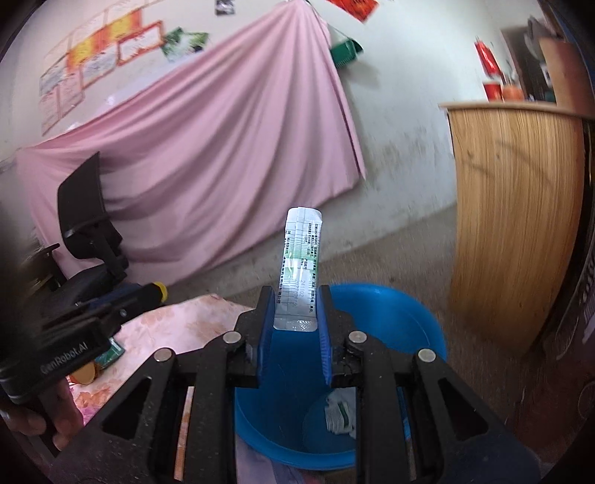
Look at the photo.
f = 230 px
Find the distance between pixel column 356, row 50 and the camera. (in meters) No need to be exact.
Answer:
0.78
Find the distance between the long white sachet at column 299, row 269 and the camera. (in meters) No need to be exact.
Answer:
0.13
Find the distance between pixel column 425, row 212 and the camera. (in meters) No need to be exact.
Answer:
1.37
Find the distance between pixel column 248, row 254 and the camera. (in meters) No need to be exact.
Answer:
1.16
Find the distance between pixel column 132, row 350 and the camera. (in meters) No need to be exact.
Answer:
0.25
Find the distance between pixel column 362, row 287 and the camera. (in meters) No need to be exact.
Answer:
0.32
